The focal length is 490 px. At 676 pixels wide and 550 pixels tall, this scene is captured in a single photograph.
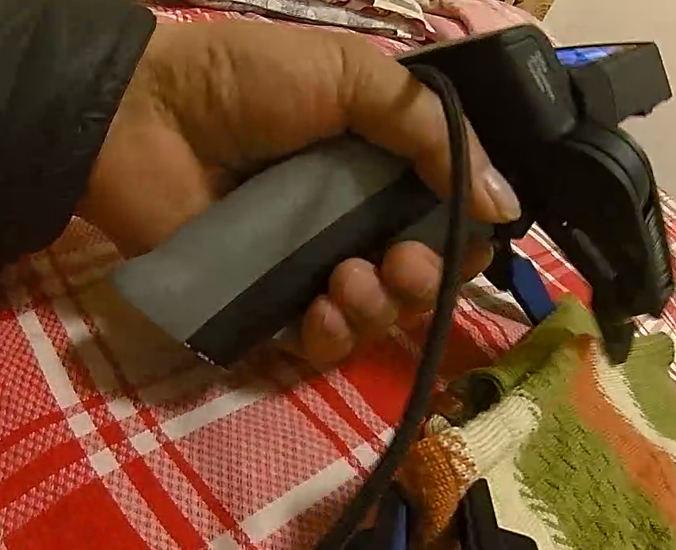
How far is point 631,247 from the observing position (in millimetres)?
135

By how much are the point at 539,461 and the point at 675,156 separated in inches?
73.55

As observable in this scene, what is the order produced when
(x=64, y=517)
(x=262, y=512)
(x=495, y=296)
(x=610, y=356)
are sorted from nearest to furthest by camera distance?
(x=64, y=517) < (x=262, y=512) < (x=610, y=356) < (x=495, y=296)

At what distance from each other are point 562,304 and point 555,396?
91 mm

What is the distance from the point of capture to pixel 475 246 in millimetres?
147

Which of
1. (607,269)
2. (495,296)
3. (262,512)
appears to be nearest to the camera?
(262,512)

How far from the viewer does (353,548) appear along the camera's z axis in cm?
8.5

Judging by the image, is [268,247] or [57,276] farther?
[57,276]

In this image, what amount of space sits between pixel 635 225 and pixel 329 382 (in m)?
0.11

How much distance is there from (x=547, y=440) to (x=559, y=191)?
83 mm

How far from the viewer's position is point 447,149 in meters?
0.12

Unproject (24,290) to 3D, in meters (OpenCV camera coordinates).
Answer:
(-0.112, 0.000, 0.147)

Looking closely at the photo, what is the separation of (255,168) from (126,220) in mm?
37

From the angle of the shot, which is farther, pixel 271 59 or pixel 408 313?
pixel 408 313

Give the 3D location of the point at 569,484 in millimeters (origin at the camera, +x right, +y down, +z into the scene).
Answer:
(76, 68, 137)

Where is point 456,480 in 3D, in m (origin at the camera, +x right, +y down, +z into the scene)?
(0.026, 0.046, 0.101)

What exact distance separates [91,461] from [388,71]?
127 mm

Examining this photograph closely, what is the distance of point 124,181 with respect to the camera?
0.11 meters

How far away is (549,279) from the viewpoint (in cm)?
30.4

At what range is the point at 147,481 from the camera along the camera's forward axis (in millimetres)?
115

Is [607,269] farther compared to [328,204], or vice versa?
[607,269]

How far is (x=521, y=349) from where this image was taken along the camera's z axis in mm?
190

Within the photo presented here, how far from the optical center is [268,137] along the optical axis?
0.395 ft
